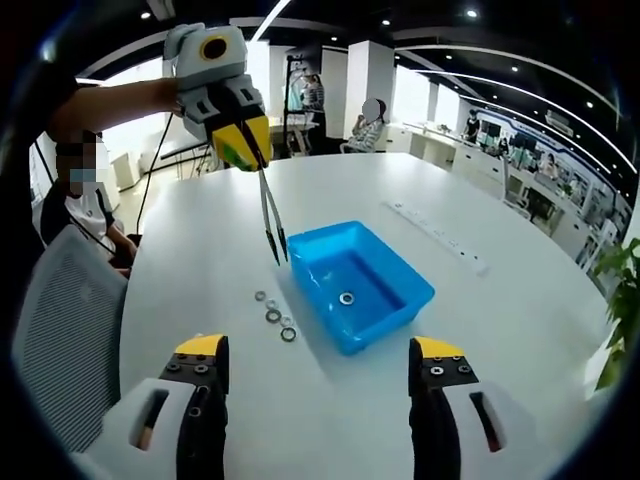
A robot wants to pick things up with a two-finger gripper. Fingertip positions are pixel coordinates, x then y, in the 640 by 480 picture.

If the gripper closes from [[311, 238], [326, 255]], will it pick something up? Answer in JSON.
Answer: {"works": true}

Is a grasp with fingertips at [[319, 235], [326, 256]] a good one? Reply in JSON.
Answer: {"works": true}

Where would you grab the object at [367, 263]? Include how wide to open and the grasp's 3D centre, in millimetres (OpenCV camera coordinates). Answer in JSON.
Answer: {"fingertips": [[288, 297], [336, 292]], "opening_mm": 57, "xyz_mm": [-11, 59, 240]}

